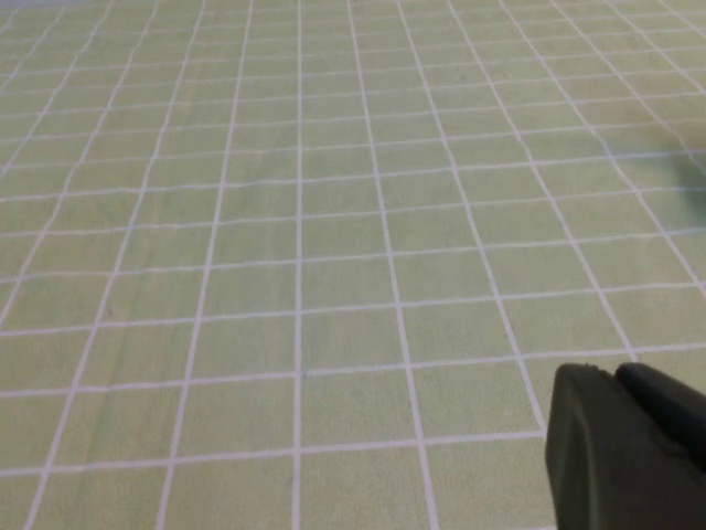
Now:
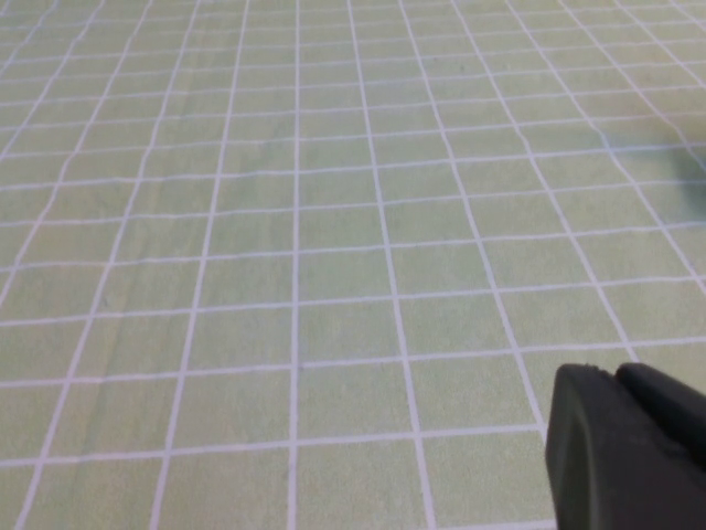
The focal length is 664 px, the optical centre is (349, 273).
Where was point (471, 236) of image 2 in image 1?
[474, 244]
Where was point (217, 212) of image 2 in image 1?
[221, 221]
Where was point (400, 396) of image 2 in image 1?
[404, 404]
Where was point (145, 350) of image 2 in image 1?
[149, 359]
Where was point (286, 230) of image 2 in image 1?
[289, 238]
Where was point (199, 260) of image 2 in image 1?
[202, 269]
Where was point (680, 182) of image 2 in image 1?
[681, 189]
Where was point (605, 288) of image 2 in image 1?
[607, 294]
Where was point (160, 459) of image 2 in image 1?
[165, 468]
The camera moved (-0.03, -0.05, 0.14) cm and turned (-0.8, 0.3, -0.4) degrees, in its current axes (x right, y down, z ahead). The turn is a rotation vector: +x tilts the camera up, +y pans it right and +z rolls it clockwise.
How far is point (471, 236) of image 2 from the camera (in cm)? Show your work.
Match in image 1: (474, 244)
Lens distortion: small
Without the rotation = (474, 244) rotated by (0.8, -0.3, 0.4) degrees = (471, 236)
Shift in x = 471 − 471 = 0 px, too small to triangulate
Estimated depth ≈ 35.7 cm
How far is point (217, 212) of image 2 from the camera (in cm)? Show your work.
Match in image 1: (221, 221)
Lens distortion: small
Without the rotation = (221, 221) rotated by (0.8, -0.3, 0.4) degrees = (218, 211)
Shift in x = 218 − 217 = 1 px, too small to triangulate
Estimated depth ≈ 37.8 cm
